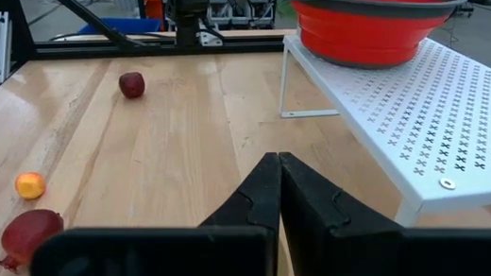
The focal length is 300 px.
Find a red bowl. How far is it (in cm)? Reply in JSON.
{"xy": [365, 26], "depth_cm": 29.6}
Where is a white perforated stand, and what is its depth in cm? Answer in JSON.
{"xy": [448, 120], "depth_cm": 25.9}
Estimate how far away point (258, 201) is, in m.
0.068
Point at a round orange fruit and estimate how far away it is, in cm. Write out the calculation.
Position in the image: (30, 185)
Edges: (30, 172), (30, 198)
Apparent size = 198 − 172 = 26 px
True size ≈ 2.9 cm
Depth = focal length × true size / apparent size = 300 × 2.9 / 26 = 33.5 cm
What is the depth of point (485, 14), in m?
4.935
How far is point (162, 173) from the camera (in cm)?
39.0
